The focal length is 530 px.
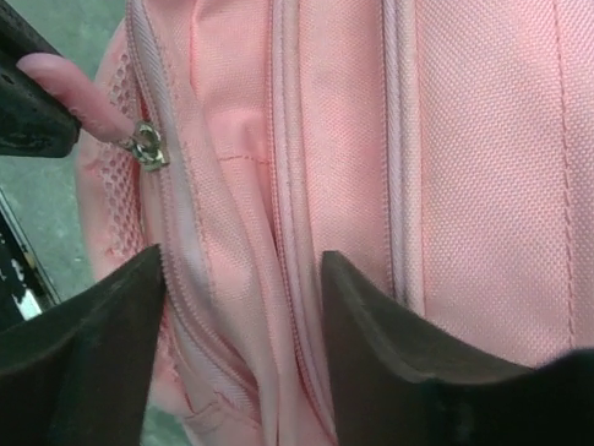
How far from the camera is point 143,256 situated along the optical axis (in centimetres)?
13.1

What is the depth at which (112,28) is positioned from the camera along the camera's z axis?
0.251m

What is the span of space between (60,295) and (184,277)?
143 millimetres

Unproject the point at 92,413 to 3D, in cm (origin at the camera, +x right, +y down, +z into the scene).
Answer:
(-3.3, 3.0, 8.4)

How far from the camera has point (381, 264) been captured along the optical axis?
14.2 centimetres

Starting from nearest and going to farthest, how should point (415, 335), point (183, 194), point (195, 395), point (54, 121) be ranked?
point (415, 335), point (54, 121), point (183, 194), point (195, 395)

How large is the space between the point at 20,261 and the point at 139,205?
0.132 metres

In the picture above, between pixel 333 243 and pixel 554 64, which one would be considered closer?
pixel 554 64

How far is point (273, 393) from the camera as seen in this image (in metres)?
0.147

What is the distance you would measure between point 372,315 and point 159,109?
0.078 m

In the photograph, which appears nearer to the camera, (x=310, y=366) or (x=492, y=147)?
(x=492, y=147)

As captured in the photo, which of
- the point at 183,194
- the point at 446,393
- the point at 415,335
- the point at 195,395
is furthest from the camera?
the point at 195,395

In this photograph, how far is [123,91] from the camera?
0.476 ft

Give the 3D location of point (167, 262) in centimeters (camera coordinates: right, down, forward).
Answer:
(-3.6, 1.1, 14.3)

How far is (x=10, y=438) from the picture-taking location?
0.057m

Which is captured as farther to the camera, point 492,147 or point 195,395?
point 195,395

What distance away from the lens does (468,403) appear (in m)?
0.046

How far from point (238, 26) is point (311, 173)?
0.167ft

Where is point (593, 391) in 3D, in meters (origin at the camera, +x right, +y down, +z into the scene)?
(0.018, 0.010, 0.034)

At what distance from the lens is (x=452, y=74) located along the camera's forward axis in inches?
4.73

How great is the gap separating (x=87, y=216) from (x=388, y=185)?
0.308ft

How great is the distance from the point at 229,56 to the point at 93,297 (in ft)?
0.277

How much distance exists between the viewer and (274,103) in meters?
0.152
